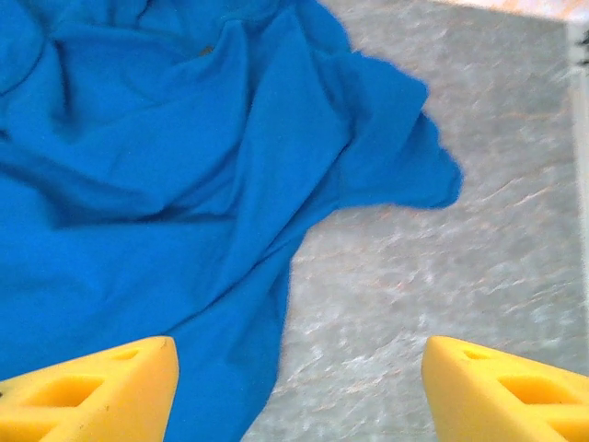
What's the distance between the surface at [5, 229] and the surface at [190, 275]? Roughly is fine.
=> 17cm
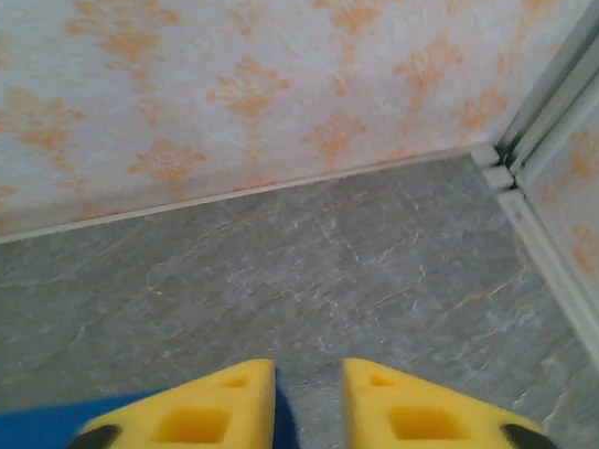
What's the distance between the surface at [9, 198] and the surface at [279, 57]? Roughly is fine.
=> 23cm
